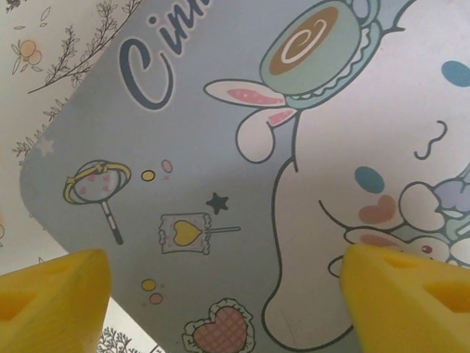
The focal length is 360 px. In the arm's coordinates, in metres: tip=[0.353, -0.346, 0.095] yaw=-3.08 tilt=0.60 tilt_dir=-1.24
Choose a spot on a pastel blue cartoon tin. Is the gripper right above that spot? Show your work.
Pastel blue cartoon tin: at (232, 46)
Where the gripper would land: (235, 260)
Error right in the picture ≈ 0.002 m
Error up in the picture ≈ 0.057 m
Picture right, in the arm's axes = (cos(yaw), sin(yaw)) = (cos(-3.08), sin(-3.08)) = (-0.998, -0.062)
Picture up, in the arm's axes = (-sin(yaw), cos(yaw)) = (0.062, -0.998)
Move = error right · picture right + error up · picture up = 0.002 · (-0.998, -0.062) + 0.057 · (0.062, -0.998) = (0.002, -0.057) m
Goal = tip + move = (0.353, -0.346) + (0.002, -0.057) = (0.355, -0.403) m
Distance to move = √(0.002² + (-0.057)²) = 0.057 m
Lined up (within 0.02 m)? 0.057 ≥ 0.02, so no
